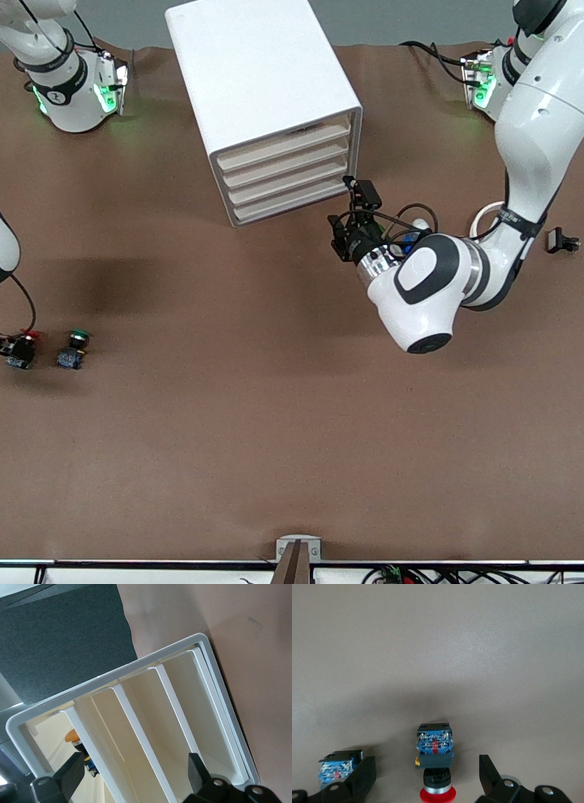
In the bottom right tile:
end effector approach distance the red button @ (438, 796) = 1.1 centimeters
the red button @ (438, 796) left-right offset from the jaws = right 1.0 centimeters
